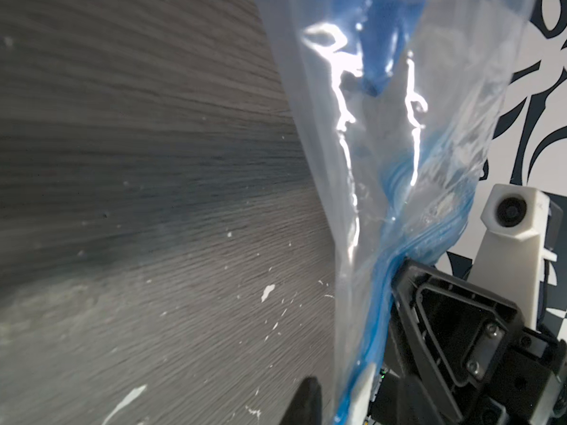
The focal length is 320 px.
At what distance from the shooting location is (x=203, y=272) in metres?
0.14

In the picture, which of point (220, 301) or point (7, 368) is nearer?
point (7, 368)

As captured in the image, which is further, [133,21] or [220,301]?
[220,301]

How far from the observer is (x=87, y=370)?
11.3 centimetres

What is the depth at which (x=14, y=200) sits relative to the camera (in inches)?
3.51

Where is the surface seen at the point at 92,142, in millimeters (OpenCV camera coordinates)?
(-48, -17, 98)

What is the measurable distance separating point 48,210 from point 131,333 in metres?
0.05

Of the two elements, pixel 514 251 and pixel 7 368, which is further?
pixel 514 251

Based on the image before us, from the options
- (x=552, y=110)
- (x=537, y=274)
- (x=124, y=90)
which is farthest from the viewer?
(x=552, y=110)

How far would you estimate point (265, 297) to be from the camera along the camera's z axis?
0.599 feet

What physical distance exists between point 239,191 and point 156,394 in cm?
8.0

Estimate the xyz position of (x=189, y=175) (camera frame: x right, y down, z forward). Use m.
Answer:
(-0.031, -0.012, 0.125)

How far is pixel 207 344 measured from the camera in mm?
154

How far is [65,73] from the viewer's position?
9.0 centimetres

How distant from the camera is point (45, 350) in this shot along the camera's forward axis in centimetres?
10.2

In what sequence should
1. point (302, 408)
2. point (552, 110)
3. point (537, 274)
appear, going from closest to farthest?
point (302, 408) → point (537, 274) → point (552, 110)

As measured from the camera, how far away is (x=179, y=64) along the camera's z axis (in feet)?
0.36

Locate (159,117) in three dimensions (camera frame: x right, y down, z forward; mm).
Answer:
(-36, -27, 110)

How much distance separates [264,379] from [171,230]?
12.4cm

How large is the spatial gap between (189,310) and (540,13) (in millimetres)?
734

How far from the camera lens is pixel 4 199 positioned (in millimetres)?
88

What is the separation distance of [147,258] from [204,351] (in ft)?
0.18

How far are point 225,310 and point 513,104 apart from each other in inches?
25.84
